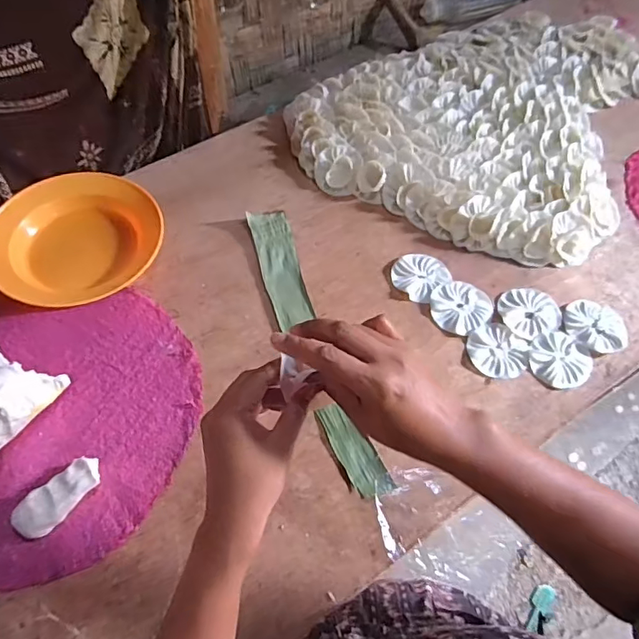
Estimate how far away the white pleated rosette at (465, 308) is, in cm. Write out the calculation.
Opposite edges: (429, 308), (494, 308)
Physical span ~ 8.6 cm
Apparent span = 494 - 429 = 65 px
Focal length ~ 500 px
Depth = focal length * physical span / apparent span = 500 * 8.6 / 65 = 66.2 cm
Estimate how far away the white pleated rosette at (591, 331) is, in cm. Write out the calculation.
Opposite edges: (565, 305), (624, 349)
Physical span ~ 9.6 cm
Apparent span = sqrt((624 - 565)**2 + (349 - 305)**2) = 74 px
Depth = focal length * physical span / apparent span = 500 * 9.6 / 74 = 64.9 cm
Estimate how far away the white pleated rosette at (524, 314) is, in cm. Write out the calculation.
Opposite edges: (497, 313), (561, 314)
Physical span ~ 8.5 cm
Apparent span = sqrt((561 - 497)**2 + (314 - 313)**2) = 64 px
Depth = focal length * physical span / apparent span = 500 * 8.5 / 64 = 66.4 cm
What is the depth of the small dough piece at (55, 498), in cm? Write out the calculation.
Opposite edges: (19, 535), (97, 458)
Physical span ~ 11.1 cm
Apparent span = sqrt((97 - 19)**2 + (535 - 458)**2) = 110 px
Depth = focal length * physical span / apparent span = 500 * 11.1 / 110 = 50.5 cm
